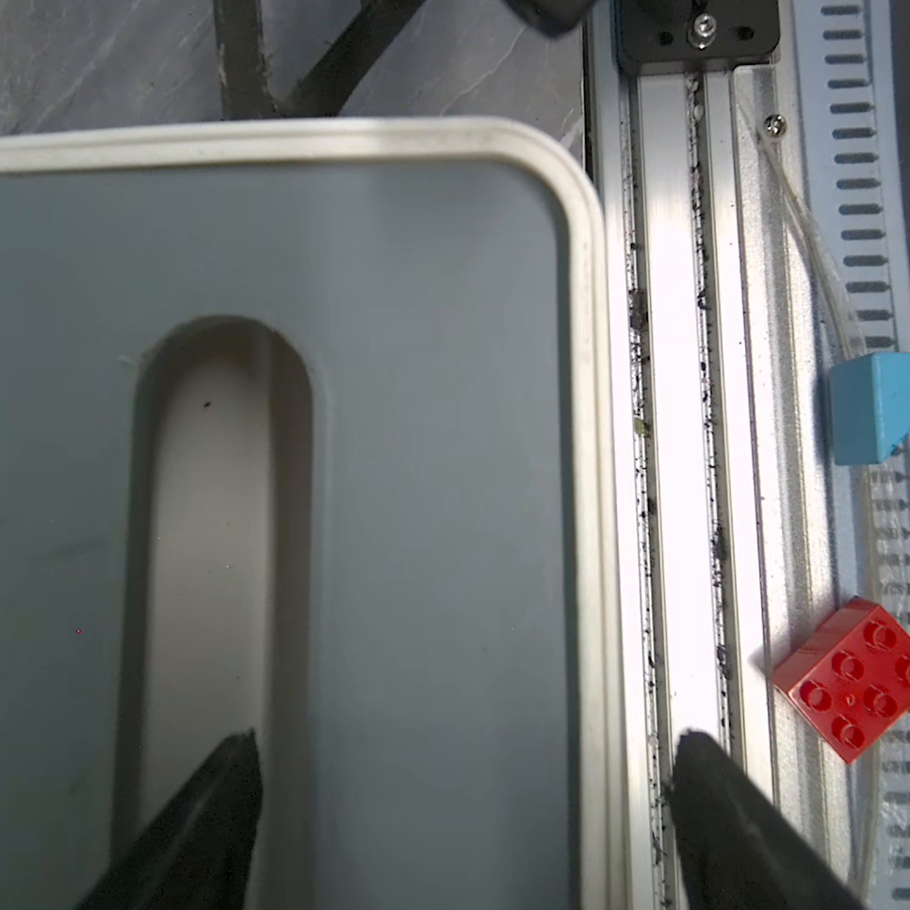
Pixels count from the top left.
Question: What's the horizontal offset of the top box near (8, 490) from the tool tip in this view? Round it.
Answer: 7 centimetres left

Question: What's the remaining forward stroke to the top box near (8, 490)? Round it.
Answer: approximately 2 centimetres

